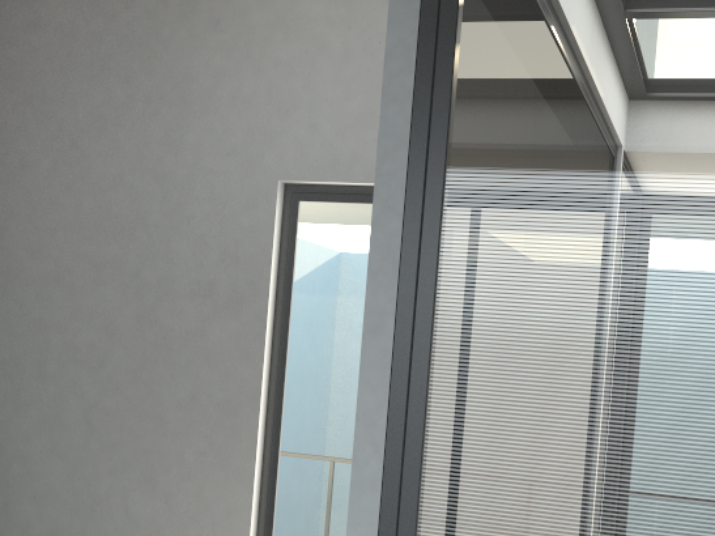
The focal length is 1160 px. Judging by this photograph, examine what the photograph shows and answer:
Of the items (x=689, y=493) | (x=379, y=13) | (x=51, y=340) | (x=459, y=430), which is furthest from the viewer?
(x=51, y=340)

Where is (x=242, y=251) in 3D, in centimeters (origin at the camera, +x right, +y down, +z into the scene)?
(-68, -9, 681)

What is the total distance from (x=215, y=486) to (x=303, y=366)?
2.90 feet

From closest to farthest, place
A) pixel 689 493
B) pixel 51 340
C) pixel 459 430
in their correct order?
pixel 689 493
pixel 459 430
pixel 51 340

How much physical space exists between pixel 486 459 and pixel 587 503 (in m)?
0.16

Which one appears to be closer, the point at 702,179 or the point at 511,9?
the point at 702,179

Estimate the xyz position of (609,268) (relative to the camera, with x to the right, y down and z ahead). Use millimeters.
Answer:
(362, 2, 1682)

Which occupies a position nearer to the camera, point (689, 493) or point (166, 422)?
point (689, 493)

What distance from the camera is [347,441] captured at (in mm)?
6613

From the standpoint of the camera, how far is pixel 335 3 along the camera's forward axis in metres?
6.77

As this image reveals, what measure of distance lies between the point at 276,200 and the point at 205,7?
4.14 feet

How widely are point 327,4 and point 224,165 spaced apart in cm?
110

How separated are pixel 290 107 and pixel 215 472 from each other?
2.17m

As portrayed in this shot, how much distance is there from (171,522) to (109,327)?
1.24m

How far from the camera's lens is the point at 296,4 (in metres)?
6.84

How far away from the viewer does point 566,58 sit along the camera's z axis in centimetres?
173

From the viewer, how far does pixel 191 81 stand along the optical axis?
7.00m

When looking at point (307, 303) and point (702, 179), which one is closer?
point (702, 179)

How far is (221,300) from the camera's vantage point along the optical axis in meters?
6.82

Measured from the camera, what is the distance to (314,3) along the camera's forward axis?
6808 millimetres

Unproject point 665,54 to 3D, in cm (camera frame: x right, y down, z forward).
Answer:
(44, -30, 169)

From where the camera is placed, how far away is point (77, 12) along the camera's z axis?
7283 mm

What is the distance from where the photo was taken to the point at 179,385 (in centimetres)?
685
